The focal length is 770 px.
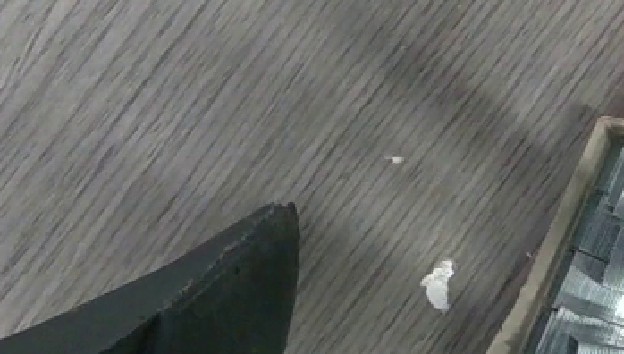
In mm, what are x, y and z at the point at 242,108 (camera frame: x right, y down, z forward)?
(-13, -14, 156)

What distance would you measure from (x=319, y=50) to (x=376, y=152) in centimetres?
2.3

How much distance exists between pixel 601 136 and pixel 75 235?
4.08 inches

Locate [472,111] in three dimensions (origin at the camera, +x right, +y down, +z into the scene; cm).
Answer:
(3.3, -1.3, 15.5)

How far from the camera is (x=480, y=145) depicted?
15.5 cm

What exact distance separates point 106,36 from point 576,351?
0.108 meters

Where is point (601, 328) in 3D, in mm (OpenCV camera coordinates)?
(58, 31, 148)

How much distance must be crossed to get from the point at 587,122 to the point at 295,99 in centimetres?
6.0

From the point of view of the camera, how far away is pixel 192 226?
6.23 inches

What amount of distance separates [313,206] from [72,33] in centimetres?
5.6

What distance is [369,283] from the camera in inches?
6.23

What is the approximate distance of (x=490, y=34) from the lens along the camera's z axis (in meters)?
0.153

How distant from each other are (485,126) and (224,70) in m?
0.053

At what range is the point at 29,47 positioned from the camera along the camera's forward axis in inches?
6.14

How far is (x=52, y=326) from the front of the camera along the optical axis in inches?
3.81

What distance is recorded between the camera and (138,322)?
9.3 centimetres

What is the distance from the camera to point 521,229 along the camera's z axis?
157 millimetres

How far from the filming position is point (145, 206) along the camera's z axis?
0.158m
